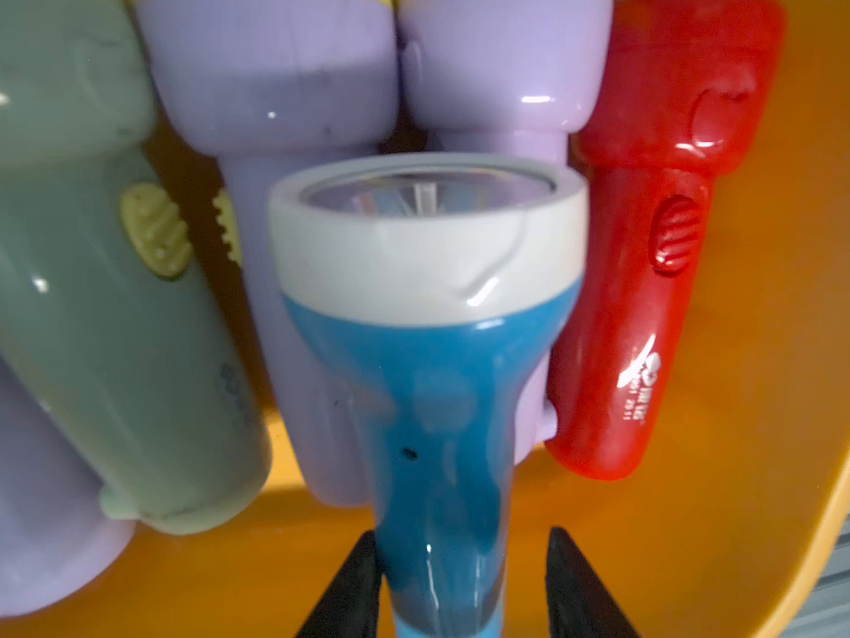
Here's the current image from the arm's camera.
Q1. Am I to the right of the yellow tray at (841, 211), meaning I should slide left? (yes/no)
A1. no

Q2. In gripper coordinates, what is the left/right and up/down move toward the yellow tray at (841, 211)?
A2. 3.2 inches to the right and 2.7 inches up

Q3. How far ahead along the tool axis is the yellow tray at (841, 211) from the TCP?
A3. roughly 0.9 inches

